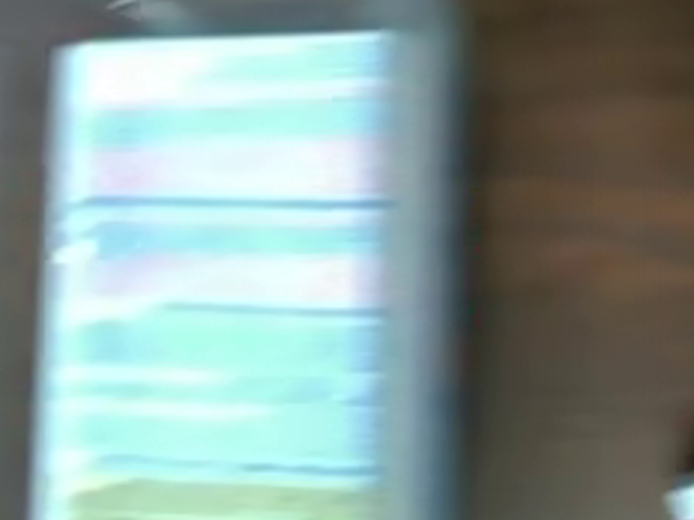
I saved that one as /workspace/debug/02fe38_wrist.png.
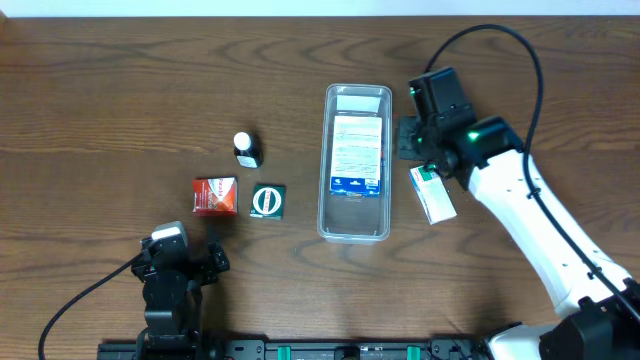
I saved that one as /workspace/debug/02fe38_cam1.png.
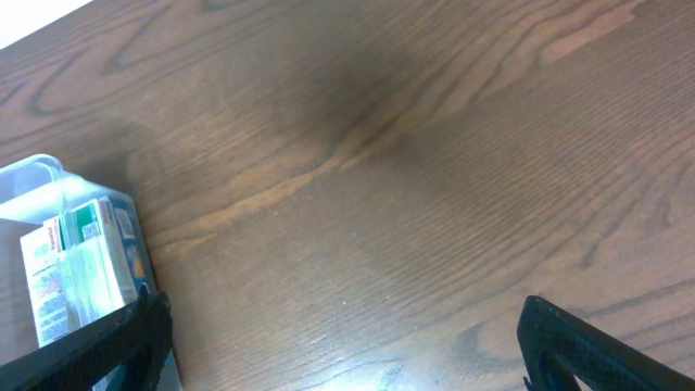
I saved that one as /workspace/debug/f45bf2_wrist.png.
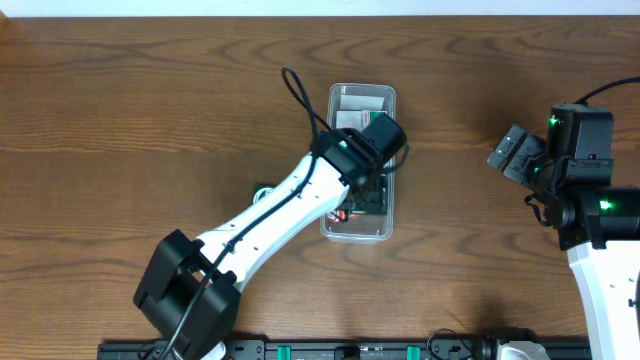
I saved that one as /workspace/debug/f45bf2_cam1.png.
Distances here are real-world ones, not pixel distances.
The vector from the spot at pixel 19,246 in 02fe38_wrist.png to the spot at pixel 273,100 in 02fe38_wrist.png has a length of 10.5 centimetres.
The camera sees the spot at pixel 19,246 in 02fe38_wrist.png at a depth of 31.2 centimetres.
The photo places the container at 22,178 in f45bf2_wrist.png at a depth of 29.5 centimetres.
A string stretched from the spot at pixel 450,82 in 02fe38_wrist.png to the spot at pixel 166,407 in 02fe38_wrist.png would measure 11.6 centimetres.
